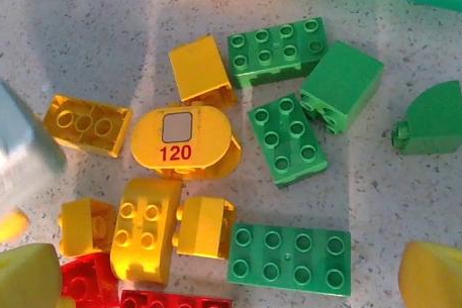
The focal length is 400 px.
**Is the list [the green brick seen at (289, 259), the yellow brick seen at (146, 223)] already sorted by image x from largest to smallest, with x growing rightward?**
yes

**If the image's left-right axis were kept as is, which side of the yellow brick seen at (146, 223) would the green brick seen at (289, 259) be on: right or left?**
right

